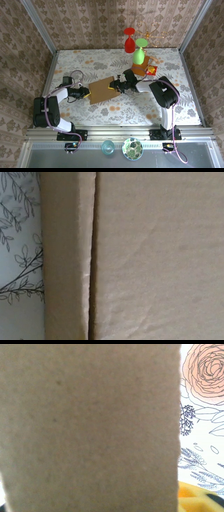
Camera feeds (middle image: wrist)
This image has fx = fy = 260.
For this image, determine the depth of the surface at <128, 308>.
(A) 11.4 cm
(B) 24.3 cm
(A)
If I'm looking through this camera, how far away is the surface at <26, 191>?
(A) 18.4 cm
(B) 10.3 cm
(B)
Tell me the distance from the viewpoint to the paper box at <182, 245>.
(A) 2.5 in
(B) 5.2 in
(B)
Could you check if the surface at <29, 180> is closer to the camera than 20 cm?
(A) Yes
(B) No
(A)
